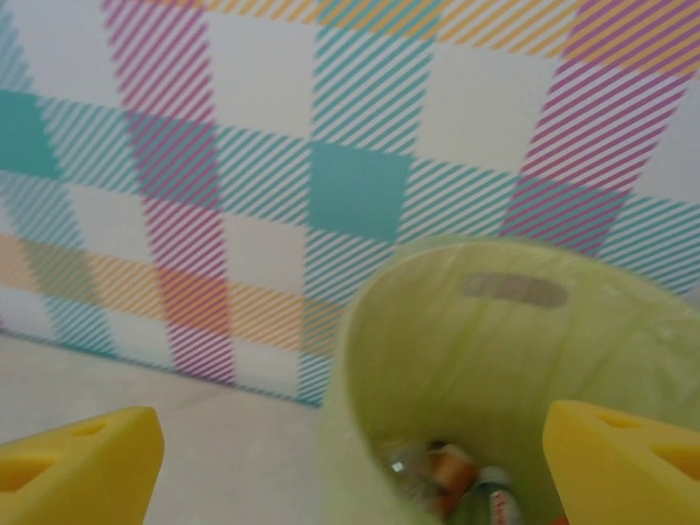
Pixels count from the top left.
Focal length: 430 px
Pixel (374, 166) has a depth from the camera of 369 millimeters.
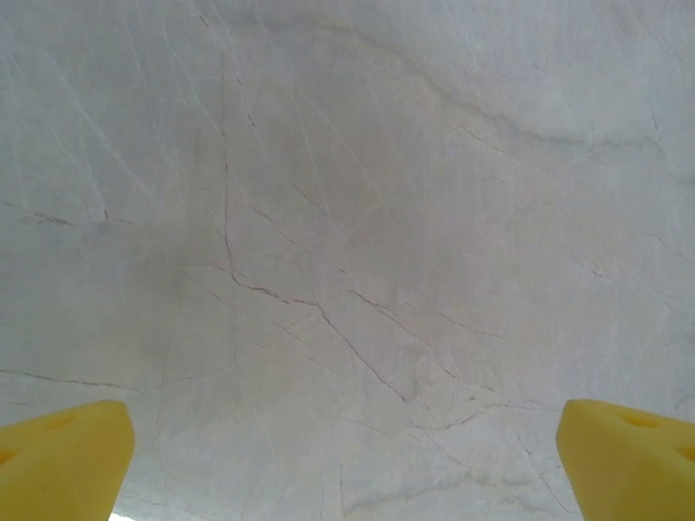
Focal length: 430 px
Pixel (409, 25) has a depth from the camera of 194 millimeters.
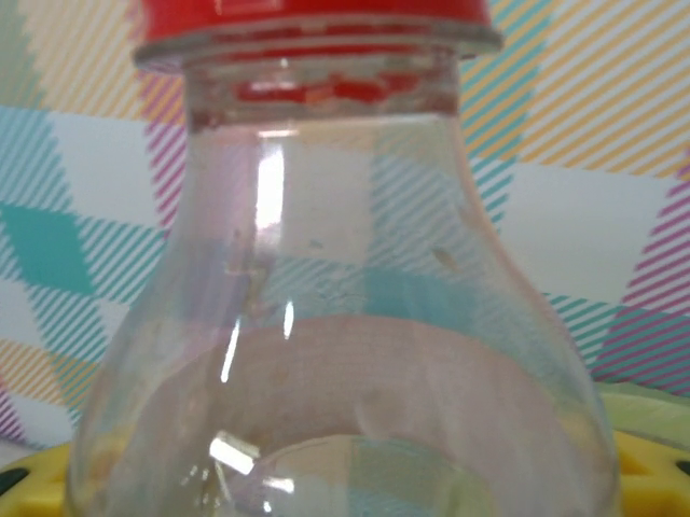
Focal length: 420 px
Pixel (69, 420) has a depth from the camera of 515 millimeters.
